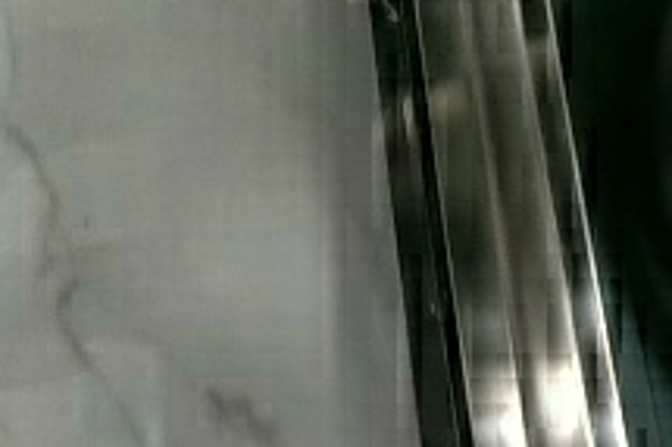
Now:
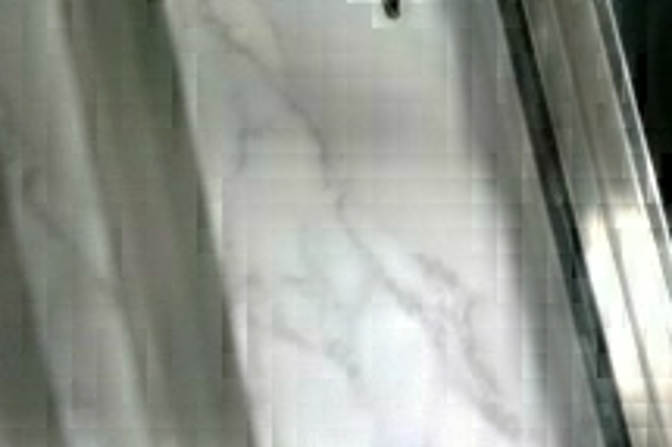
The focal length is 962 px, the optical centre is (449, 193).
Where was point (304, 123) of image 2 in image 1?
[28, 167]
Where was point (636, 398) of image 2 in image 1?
out of view
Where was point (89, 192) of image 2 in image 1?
out of view
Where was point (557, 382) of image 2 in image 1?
out of view
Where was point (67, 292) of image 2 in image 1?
out of view
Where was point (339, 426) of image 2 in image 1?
out of view
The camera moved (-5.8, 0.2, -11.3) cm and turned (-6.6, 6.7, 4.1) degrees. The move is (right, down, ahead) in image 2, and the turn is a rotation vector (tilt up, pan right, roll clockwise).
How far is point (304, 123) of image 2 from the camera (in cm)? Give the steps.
Same point in image 1: (28, 167)
Lens distortion: small
With the camera's turn undone = (28, 167) rotated by (6.6, -6.7, -4.1) degrees = (-123, 87)
Parallax in x = -123 - 304 = -427 px
Pixels from centre = -123 - 449 = -572 px
Depth = (focal length × move right - pixels from centre × move ahead) / parallax = (962 × (-5.8) - (-572) × (-11.3)) / (-427) = (-5579.6 - 6463.6) / (-427) = -12043.2 / (-427) = 28.2 cm
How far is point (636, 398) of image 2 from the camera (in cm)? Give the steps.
Same point in image 1: out of view, so can't triangulate
Depth ≈ 29.6 cm
